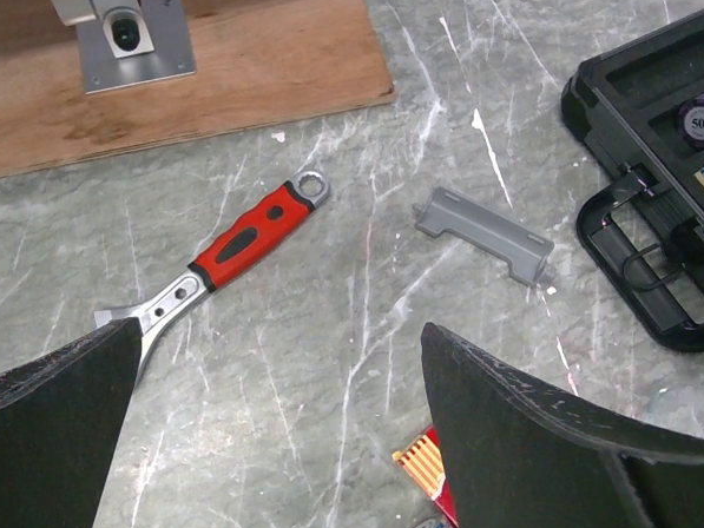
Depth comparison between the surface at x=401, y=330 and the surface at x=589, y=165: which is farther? surface at x=589, y=165
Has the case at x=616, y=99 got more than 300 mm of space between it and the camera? yes
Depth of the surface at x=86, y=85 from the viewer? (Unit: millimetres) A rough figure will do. 429
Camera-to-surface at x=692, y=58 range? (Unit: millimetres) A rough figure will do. 478
